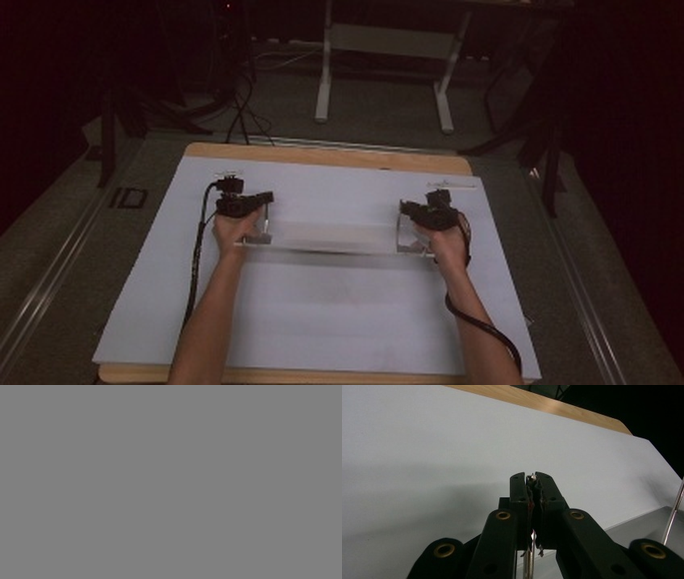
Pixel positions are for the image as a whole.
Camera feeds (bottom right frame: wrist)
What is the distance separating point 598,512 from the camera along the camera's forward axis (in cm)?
19.7

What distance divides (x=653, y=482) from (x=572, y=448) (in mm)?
213

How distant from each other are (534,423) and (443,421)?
0.397 feet

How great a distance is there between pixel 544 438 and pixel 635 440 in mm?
340

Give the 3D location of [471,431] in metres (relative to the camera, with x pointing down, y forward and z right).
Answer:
(-0.048, 0.167, -0.040)

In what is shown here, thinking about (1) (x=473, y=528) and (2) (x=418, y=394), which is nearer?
(1) (x=473, y=528)

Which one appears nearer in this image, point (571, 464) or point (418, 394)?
point (418, 394)

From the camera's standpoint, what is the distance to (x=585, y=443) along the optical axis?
27.8 cm

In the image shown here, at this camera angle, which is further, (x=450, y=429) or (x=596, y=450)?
(x=596, y=450)

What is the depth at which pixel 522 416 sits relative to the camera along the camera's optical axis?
227 millimetres

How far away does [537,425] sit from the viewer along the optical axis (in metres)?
0.233

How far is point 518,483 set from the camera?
9.5 centimetres

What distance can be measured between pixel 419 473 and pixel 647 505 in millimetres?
313

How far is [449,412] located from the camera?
0.544ft

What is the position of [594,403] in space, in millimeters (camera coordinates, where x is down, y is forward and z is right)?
(-519, 1145, 538)

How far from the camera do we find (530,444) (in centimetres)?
20.3

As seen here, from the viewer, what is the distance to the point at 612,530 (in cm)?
19.1
